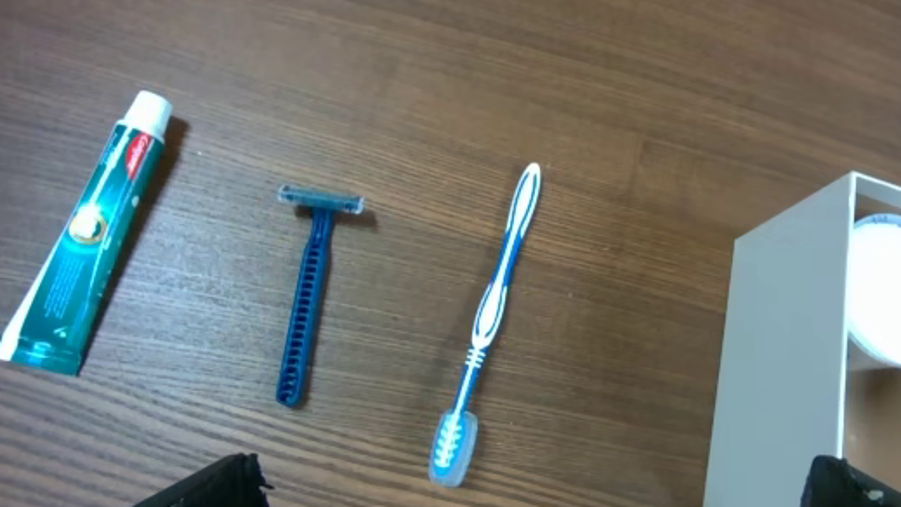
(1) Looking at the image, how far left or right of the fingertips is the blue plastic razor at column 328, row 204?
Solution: 0.109 m left
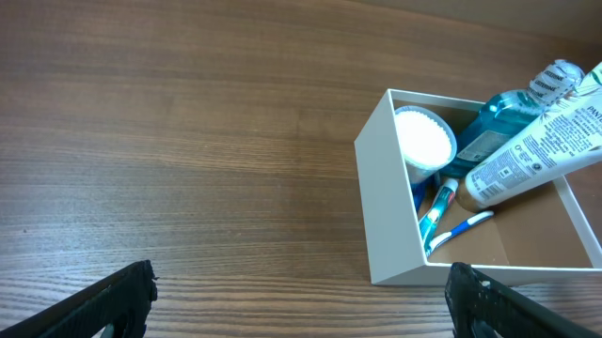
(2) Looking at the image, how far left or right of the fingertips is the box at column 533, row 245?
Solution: 0.261 m right
